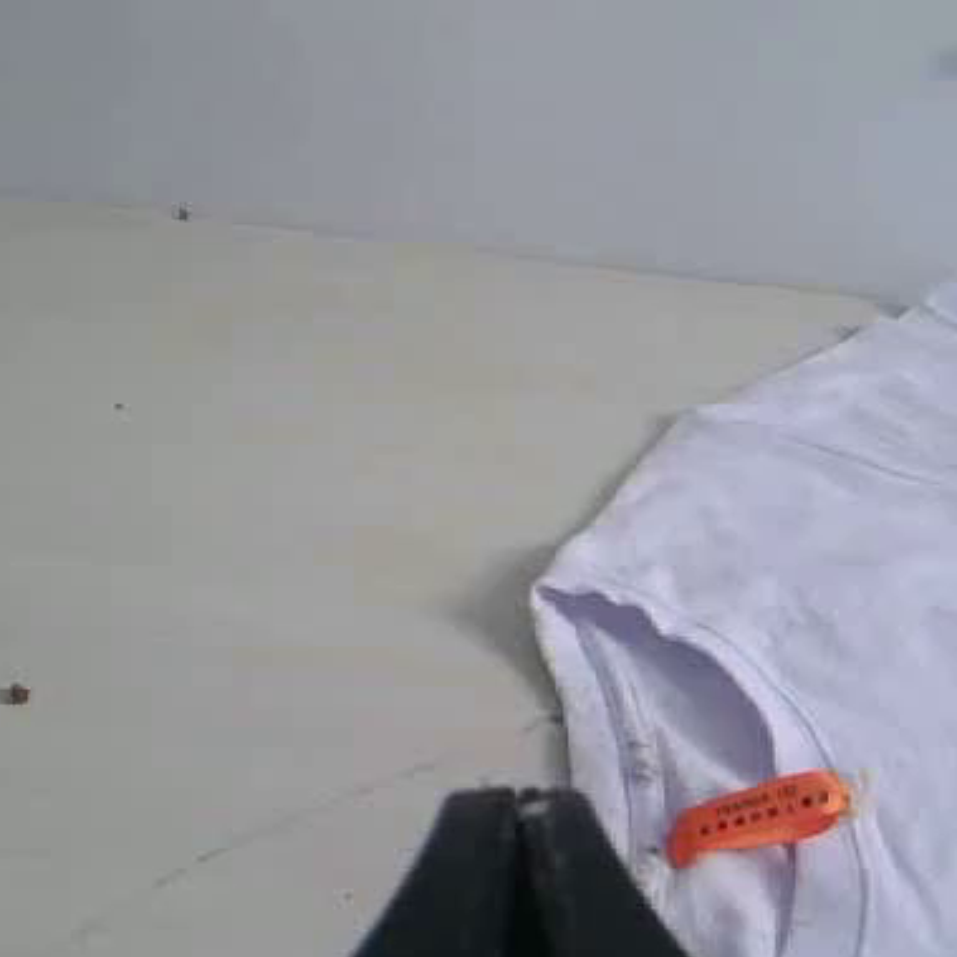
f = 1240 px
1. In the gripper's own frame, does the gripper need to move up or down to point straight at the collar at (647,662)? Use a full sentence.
To aim directly at the collar at (647,662), the end effector must shift, in its own frame, down.
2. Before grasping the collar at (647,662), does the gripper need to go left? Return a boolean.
False
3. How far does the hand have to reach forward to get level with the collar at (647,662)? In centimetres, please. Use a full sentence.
The forward distance from the fingertips along the gripper's pointing direction to the collar at (647,662) is 26.3 centimetres.
